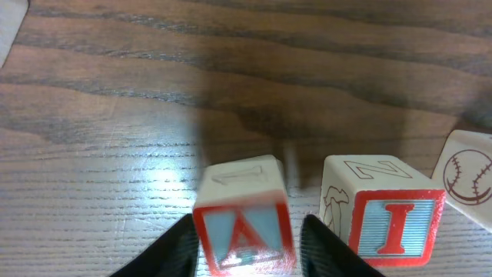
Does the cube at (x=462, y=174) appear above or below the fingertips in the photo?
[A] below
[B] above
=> B
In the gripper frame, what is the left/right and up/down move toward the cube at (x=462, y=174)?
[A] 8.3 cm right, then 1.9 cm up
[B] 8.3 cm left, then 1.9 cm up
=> A
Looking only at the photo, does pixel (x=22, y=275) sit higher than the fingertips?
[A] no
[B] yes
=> A
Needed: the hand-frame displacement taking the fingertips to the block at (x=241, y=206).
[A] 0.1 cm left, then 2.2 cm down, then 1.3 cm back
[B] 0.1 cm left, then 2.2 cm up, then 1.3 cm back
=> B
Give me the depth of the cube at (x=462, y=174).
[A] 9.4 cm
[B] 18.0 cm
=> A
